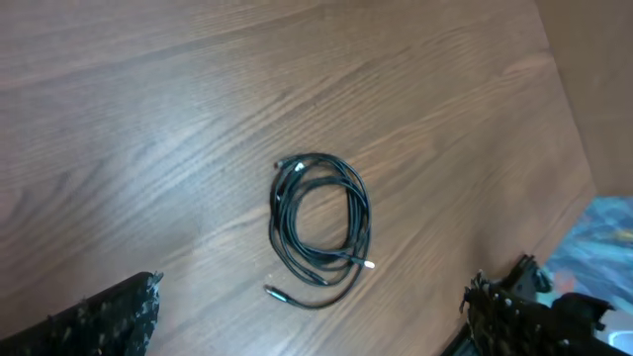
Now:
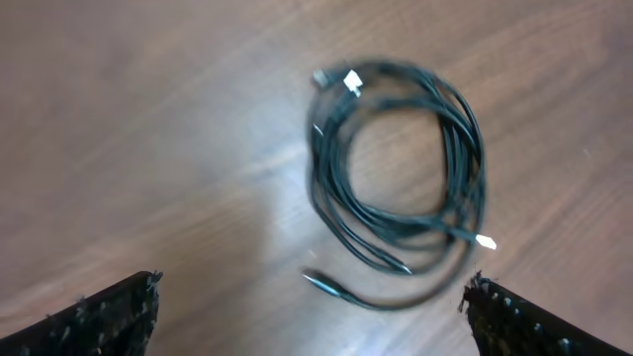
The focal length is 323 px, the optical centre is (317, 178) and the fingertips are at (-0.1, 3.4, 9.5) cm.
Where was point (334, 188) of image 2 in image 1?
[286, 233]
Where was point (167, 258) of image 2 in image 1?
[177, 284]
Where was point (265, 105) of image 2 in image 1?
[245, 180]
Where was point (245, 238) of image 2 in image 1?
[229, 268]
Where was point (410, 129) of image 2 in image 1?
[330, 196]
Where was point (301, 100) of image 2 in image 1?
[267, 177]
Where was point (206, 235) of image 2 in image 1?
[205, 268]
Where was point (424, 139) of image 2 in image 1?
[338, 203]
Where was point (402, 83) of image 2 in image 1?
[327, 168]
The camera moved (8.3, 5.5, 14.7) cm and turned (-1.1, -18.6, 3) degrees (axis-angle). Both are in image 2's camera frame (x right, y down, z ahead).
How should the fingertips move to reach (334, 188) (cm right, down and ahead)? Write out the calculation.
Match in image 1: (286, 233)
Lens distortion: small
Corrected for the turn = (286, 233) rotated by (1.1, 18.6, -3) degrees = (395, 227)
Parallax in x = 395 − 334 = 61 px
Pixels from centre = 395 − 317 = 78 px
Depth = (focal length × move right − pixels from centre × move ahead) ÷ parallax = (323 × 8.3 − 78 × 14.7) ÷ 61 = (2680.9 − 1146.6) ÷ 61 = 1534.3 ÷ 61 = 25.2 cm
Right of the camera = (x − centre x) × depth ÷ focal length = (334 − 317) × 25.2 ÷ 323 = 1.3 cm
Down from the camera = (y − centre y) × depth ÷ focal length = (188 − 178) × 25.2 ÷ 323 = 0.8 cm
From the fingertips = (right, down, depth) − fingertips = (1.3, 0.8, 25.2) − (-0.1, 3.4, 9.5) = (1.4, -2.6, 15.7) cm
Between the fingers? no
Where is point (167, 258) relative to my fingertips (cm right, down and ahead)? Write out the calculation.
Match in image 1: (177, 284)
Lens distortion: small
Corrected for the turn = (177, 284) rotated by (1.1, 18.6, -3) degrees = (295, 273)
Parallax in x = 295 − 167 = 128 px
Pixels from centre = 295 − 317 = -22 px
Depth = (focal length × move right − pixels from centre × move ahead) ÷ parallax = (323 × 8.3 − (-22) × 14.7) ÷ 128 = (2680.9 − (-323.4)) ÷ 128 = 3004.3 ÷ 128 = 23.5 cm
Right of the camera ≈ -11.0 cm
Down from the camera ≈ 5.9 cm
From the fingertips = (right, down, depth) − fingertips = (-11.0, 5.9, 23.5) − (-0.1, 3.4, 9.5) = (-10.9, 2.5, 14.0) cm
Between the fingers? no
